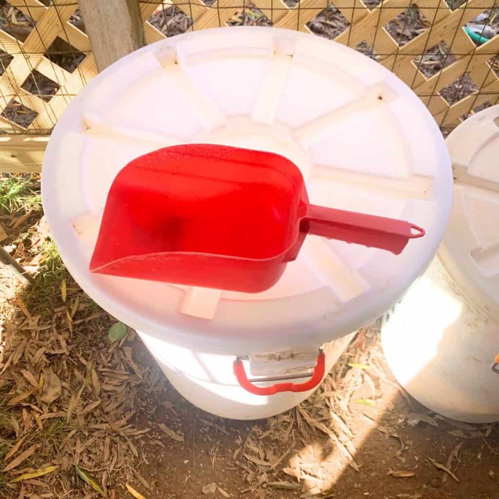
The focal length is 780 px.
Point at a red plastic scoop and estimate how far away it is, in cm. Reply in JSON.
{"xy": [222, 219], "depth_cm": 88.7}
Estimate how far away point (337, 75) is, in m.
1.019
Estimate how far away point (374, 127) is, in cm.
97.4
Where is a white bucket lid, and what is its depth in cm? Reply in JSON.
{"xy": [261, 113], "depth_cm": 98.3}
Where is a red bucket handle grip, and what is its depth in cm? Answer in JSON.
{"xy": [280, 386], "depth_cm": 101.3}
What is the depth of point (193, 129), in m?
0.974
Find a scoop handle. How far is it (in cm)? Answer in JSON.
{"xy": [360, 228], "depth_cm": 82.2}
